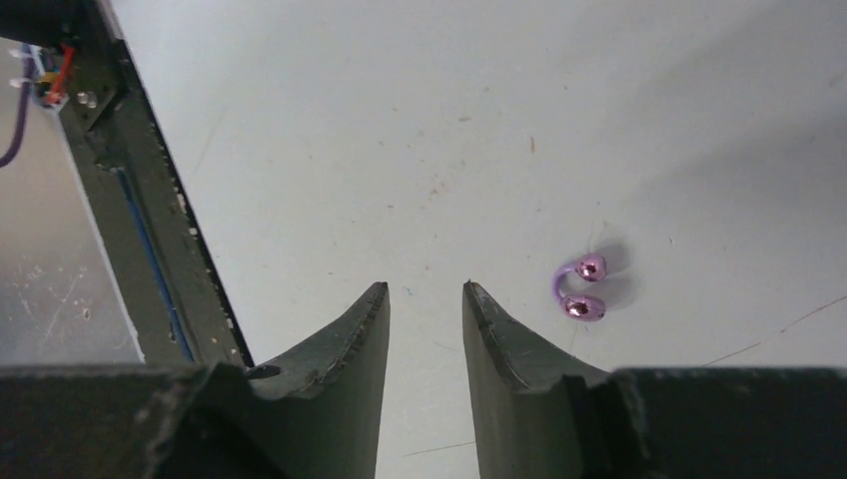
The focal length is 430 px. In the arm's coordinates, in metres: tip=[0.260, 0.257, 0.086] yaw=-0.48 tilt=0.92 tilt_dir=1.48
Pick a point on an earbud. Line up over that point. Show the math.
Earbud: at (583, 306)
Where the gripper would land: (494, 267)
Error right in the image ≈ 0.045 m
Error up in the image ≈ -0.014 m
Image right, in the arm's axes = (cos(yaw), sin(yaw)) = (cos(-0.48), sin(-0.48)) = (0.887, -0.462)
Image up, in the arm's axes = (-sin(yaw), cos(yaw)) = (0.462, 0.887)
Move = error right * image right + error up * image up = 0.045 * (0.887, -0.462) + (-0.014) * (0.462, 0.887) = (0.033, -0.033) m
Goal = tip + move = (0.260, 0.257) + (0.033, -0.033) = (0.293, 0.224) m
Length of the move = sqrt(0.033^2 + (-0.033)^2) = 0.047 m
Lined up before the move (within 0.02 m)? 0.047 >= 0.02, so no
